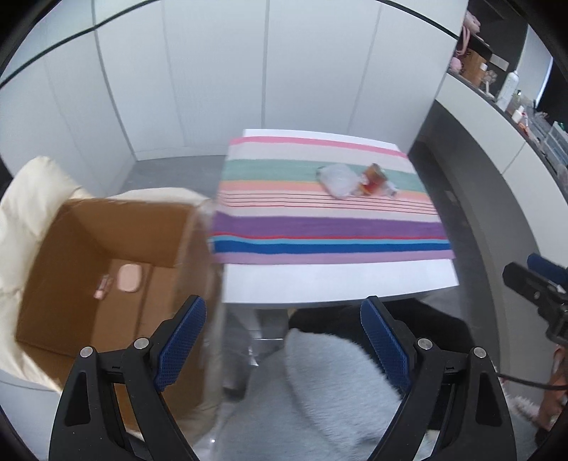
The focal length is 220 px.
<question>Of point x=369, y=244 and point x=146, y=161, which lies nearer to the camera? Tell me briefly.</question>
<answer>Should be point x=369, y=244.</answer>
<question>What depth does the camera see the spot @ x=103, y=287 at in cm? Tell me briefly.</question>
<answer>The spot @ x=103, y=287 sits about 35.9 centimetres away.</answer>
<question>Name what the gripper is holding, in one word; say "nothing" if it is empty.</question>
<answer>Nothing</answer>
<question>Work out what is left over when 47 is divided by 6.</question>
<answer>5 is left over.</answer>
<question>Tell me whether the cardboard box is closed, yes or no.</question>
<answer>No, it's open.</answer>
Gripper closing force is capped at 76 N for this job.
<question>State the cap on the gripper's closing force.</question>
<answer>The closing force is capped at 76 N.</answer>
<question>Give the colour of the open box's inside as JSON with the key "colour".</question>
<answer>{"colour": "brown"}</answer>
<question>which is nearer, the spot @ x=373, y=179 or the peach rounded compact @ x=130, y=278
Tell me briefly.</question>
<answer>Looks like the peach rounded compact.</answer>
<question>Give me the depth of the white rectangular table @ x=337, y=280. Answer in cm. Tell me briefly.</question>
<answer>Maybe 40.0 centimetres.</answer>
